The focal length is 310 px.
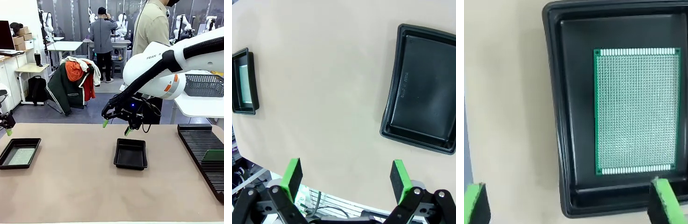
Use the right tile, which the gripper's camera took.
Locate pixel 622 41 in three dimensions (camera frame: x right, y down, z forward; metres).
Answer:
(0.041, -0.060, 0.255)

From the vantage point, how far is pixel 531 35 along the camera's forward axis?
25.5 cm

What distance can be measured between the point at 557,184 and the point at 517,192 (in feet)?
0.135

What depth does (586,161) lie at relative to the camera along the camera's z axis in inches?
11.21

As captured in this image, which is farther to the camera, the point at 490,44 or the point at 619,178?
the point at 619,178

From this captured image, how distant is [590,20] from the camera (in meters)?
0.250

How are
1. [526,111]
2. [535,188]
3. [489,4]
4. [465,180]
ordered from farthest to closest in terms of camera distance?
[465,180], [535,188], [526,111], [489,4]

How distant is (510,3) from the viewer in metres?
0.247

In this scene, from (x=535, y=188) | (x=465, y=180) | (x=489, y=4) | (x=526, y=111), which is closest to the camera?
(x=489, y=4)

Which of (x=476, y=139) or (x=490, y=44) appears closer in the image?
(x=490, y=44)

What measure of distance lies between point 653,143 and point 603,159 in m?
0.051

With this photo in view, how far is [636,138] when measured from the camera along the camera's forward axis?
0.281 meters

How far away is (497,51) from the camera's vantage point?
0.848ft

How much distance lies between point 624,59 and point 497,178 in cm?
16.8

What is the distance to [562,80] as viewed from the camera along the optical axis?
9.60 inches

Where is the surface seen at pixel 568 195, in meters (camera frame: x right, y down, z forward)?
(-0.006, 0.075, 0.264)

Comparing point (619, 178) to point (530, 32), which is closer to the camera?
point (530, 32)

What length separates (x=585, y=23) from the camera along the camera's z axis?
0.250 m

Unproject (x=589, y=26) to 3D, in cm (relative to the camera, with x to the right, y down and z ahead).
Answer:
(1.2, -7.3, 25.1)

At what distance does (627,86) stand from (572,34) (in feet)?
0.219

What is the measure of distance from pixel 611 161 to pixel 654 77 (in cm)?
8.9

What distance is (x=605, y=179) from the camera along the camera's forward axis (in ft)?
0.954

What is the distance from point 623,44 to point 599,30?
0.024m
